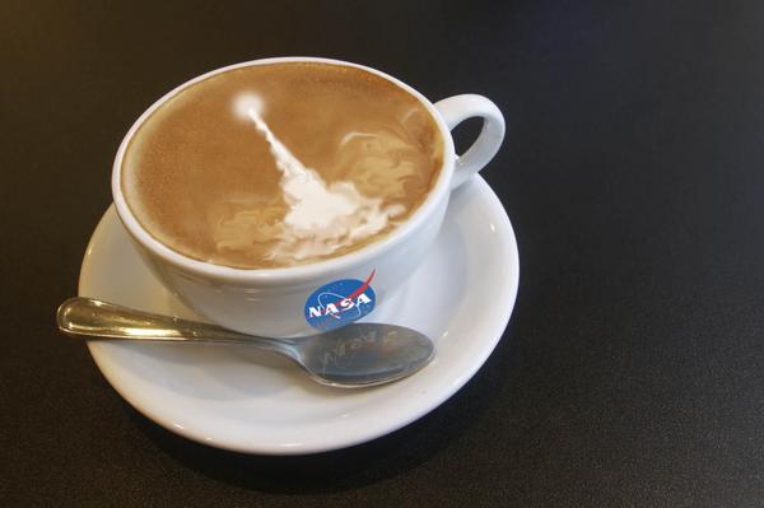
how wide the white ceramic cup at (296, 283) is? 11.9 cm
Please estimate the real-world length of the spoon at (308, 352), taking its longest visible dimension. 13.2 cm
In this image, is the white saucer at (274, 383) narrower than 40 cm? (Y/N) Y
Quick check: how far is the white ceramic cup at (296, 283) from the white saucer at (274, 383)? 4.9 cm
